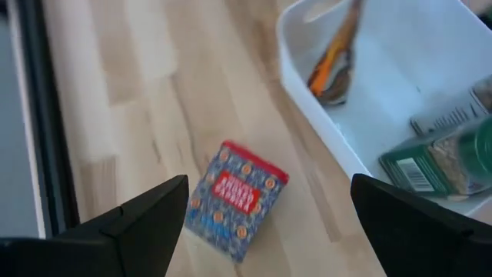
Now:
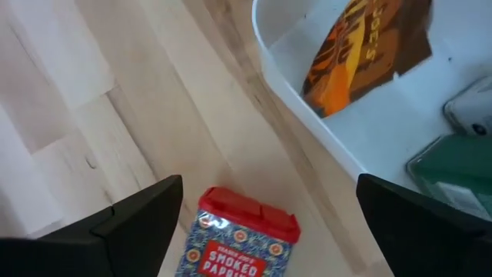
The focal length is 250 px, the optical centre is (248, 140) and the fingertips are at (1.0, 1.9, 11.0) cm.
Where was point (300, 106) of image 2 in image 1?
[303, 96]
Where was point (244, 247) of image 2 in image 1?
[247, 179]
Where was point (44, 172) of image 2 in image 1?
[114, 120]
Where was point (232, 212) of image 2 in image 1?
[244, 152]
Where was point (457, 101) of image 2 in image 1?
[419, 113]
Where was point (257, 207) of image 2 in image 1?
[262, 159]
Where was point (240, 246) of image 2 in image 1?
[244, 177]
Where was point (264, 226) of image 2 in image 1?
[265, 164]
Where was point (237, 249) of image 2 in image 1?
[242, 179]
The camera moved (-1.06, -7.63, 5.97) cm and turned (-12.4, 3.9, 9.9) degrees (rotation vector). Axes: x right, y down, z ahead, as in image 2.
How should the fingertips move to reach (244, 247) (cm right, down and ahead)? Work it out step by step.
Match in image 1: (247, 179)
Lens distortion: small
Without the rotation = (247, 179) rotated by (12.4, -3.9, -9.9) degrees = (232, 126)
Disparity in y = 126 - 247 = -121 px
Pixels from centre = 126 - 140 = -14 px
Depth = (focal length × move down - pixels from centre × move ahead) / disparity = (250 × (-7.63) - (-14) × 5.97) / (-121) = (-1907.5 - (-83.58)) / (-121) = -1823.92 / (-121) = 15.1 cm
Right of the camera = (x - centre x) × depth / focal length = (244 - 248) × 15.1 / 250 = -0.2 cm
Down from the camera = (y - centre y) × depth / focal length = (247 - 140) × 15.1 / 250 = 6.5 cm
Offset = (right, down, depth) - fingertips = (-0.2, 6.5, 15.1) - (1.0, 1.9, 11.0) = (-1.2, 4.6, 4.1) cm
Would closing now pinch that exact spot? no
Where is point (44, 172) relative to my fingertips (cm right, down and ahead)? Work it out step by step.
Match in image 1: (114, 120)
Lens distortion: small
Without the rotation = (114, 120) rotated by (12.4, -3.9, -9.9) degrees = (80, 89)
Disparity in y = 89 - 172 = -83 px
Pixels from centre = 89 - 140 = -51 px
Depth = (focal length × move down - pixels from centre × move ahead) / disparity = (250 × (-7.63) - (-51) × 5.97) / (-83) = (-1907.5 - (-304.47)) / (-83) = -1603.03 / (-83) = 19.3 cm
Right of the camera ≈ -16.0 cm
Down from the camera ≈ 2.5 cm
Offset = (right, down, depth) - fingertips = (-16.0, 2.5, 19.3) - (1.0, 1.9, 11.0) = (-17.0, 0.6, 8.3) cm
Would closing now pinch that exact spot? no
